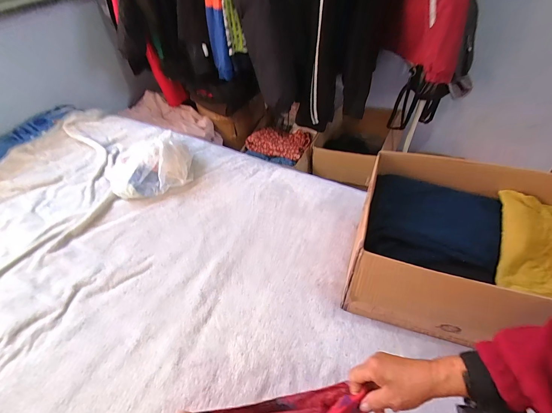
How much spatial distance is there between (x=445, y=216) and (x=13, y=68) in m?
1.600

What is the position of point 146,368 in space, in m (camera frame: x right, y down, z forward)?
(-0.259, 0.326, 0.587)

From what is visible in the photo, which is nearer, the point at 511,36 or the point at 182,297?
the point at 182,297

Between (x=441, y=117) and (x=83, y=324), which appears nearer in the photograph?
(x=83, y=324)

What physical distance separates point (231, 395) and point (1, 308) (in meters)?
0.574

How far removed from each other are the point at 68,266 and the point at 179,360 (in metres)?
0.402

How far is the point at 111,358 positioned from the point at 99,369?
27 mm

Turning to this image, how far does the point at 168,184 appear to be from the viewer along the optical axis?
2.869ft

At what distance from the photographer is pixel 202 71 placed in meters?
1.179

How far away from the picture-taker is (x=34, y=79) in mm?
1216

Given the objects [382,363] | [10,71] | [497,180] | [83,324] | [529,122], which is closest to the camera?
[382,363]

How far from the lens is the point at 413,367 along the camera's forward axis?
1.267 feet

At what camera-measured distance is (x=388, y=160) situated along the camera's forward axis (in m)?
0.609

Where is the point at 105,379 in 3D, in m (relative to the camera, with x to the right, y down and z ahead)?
(-0.337, 0.343, 0.579)

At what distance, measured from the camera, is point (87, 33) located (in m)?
1.234

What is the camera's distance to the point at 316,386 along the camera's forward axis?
0.556 meters

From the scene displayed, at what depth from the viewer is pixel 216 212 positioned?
2.786 feet

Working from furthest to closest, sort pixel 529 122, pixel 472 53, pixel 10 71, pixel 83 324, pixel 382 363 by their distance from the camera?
pixel 529 122
pixel 10 71
pixel 472 53
pixel 83 324
pixel 382 363

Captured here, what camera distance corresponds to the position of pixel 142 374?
581 millimetres

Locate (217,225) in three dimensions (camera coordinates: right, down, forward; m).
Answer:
(-0.164, 0.053, 0.814)

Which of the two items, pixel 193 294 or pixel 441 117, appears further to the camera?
pixel 441 117

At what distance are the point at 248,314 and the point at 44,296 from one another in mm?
494

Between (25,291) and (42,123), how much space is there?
74.6 centimetres
